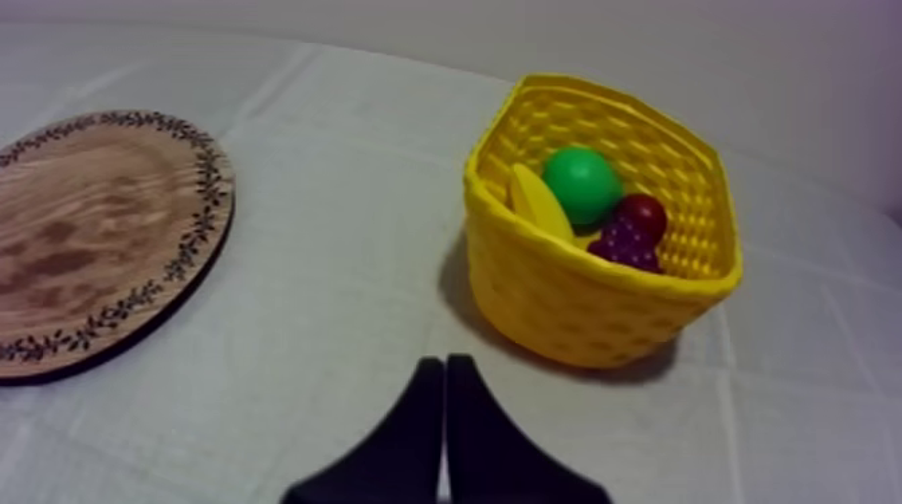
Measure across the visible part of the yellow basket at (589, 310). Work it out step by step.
True span: about 16.2 cm
Edges: (470, 156), (714, 303)
Span in pixels = sqrt((714 - 470)^2 + (303 - 156)^2) = 285 px
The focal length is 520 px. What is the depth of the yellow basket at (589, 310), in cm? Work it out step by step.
Depth = focal length * true span / span in pixels = 520 * 16.2 / 285 = 29.6 cm
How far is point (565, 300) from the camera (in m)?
0.283
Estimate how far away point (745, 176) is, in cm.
59.5
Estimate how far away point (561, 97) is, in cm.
41.5
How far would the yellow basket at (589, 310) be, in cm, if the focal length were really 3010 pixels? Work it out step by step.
Depth = focal length * true span / span in pixels = 3010 * 16.2 / 285 = 171.1 cm
